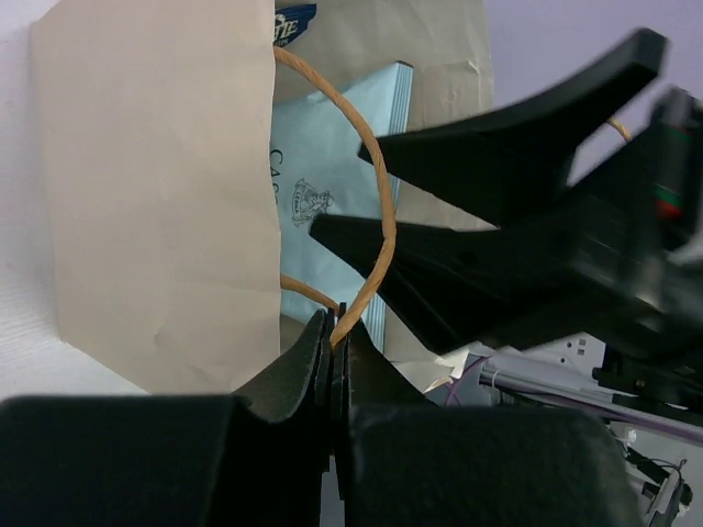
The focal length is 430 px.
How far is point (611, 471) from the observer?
0.102 ft

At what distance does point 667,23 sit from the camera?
61.3 centimetres

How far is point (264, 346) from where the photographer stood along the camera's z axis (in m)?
0.150

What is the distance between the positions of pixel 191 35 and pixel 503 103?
750 millimetres

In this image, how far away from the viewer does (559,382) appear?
2.858 ft

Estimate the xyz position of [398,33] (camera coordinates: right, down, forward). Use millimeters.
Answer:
(26, -157, 285)

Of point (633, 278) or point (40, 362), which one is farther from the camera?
point (40, 362)

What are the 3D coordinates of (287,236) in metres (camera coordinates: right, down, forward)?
(-0.049, -0.021, 0.292)

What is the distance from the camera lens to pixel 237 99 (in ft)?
0.457

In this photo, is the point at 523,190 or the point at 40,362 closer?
the point at 523,190

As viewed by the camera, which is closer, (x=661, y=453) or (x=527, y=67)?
(x=527, y=67)

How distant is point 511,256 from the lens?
123 millimetres

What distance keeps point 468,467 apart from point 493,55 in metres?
0.877

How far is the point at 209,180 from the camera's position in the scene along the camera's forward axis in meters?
0.153

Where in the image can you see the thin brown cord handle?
(386, 202)

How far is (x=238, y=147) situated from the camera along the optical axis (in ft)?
0.466

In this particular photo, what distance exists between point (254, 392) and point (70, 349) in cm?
36.9

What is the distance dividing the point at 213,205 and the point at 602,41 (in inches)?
29.49
